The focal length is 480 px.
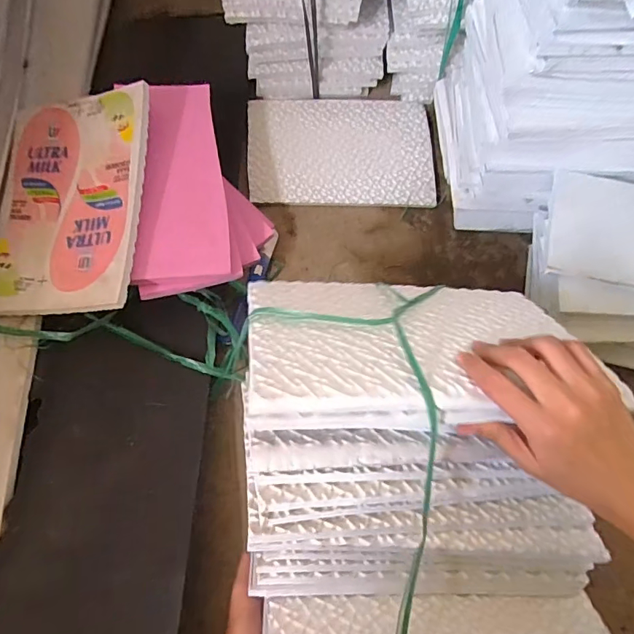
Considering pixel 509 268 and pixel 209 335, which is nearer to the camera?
pixel 209 335

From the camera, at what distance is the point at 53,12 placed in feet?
2.289

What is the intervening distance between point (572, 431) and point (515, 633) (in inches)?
7.75

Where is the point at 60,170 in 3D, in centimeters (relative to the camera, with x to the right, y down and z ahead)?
(-31.7, -18.1, 58.7)

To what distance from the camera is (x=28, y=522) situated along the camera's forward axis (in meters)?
0.487

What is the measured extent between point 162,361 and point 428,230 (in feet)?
1.319

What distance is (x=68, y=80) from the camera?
679 mm

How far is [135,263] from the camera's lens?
20.97 inches

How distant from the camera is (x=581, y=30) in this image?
42.7cm

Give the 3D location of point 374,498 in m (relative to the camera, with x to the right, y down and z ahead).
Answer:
(0.041, 0.129, 0.337)

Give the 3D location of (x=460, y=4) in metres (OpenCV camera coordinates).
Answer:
(0.181, -0.395, 0.601)

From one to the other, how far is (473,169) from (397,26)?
24.5cm

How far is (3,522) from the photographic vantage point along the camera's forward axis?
1.566ft

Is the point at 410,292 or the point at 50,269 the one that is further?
the point at 50,269

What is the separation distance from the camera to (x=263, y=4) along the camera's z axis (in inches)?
24.34

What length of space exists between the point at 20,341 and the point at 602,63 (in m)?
0.675

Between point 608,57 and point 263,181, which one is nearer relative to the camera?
point 608,57

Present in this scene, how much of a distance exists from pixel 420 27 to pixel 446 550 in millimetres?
635

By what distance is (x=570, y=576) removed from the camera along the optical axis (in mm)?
395

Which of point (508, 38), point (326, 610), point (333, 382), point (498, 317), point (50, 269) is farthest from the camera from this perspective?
point (50, 269)

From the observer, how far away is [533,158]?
56.0 centimetres

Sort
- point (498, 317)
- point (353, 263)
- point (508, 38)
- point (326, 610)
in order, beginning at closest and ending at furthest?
point (326, 610) < point (498, 317) < point (508, 38) < point (353, 263)

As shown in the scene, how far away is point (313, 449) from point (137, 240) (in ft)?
1.140
